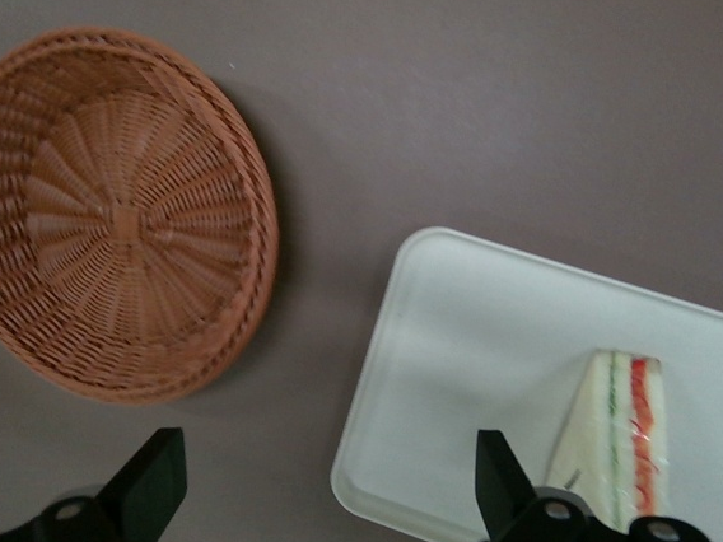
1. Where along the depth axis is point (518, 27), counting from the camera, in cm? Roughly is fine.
36cm.
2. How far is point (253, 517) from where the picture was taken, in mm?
468mm.
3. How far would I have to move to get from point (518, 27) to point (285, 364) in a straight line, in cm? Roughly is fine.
33cm.
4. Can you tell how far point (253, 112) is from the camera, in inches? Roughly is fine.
16in.
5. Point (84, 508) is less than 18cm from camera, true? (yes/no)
Yes.
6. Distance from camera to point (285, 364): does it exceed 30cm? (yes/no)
Yes.
